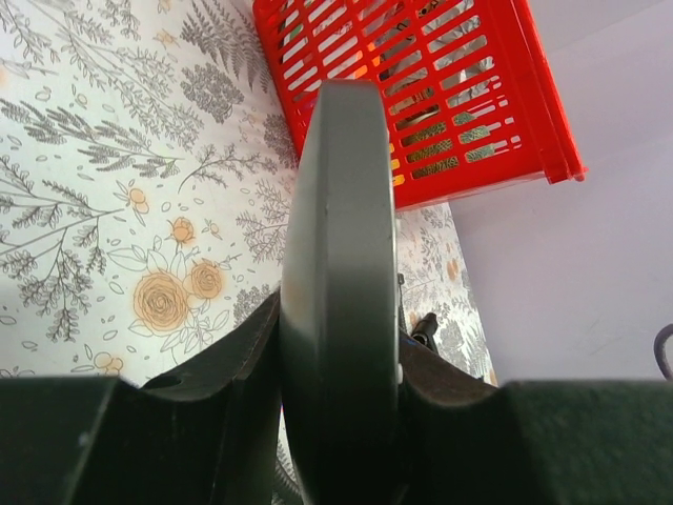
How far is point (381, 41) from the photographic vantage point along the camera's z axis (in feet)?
1.22

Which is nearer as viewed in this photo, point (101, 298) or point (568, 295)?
point (101, 298)

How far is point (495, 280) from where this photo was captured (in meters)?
0.88

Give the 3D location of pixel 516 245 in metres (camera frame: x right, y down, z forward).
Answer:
(0.394, -0.022, 0.858)

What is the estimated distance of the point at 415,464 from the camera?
2.42 inches

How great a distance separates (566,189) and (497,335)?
325 millimetres

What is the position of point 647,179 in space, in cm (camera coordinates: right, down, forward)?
(57.7, -13.9, 73.6)

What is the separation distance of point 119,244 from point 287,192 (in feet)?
0.63

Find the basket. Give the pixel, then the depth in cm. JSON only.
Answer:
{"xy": [421, 95], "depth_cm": 35.2}

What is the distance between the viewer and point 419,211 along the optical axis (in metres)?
0.72

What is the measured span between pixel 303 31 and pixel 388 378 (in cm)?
41.0

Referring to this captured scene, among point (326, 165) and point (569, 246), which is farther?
point (569, 246)

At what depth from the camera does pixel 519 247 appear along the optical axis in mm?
855

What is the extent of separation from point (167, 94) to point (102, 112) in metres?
0.06

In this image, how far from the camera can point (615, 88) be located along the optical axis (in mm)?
764

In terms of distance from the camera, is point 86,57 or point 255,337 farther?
point 86,57

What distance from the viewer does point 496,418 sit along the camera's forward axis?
37 mm

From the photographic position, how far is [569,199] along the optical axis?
80.6 cm
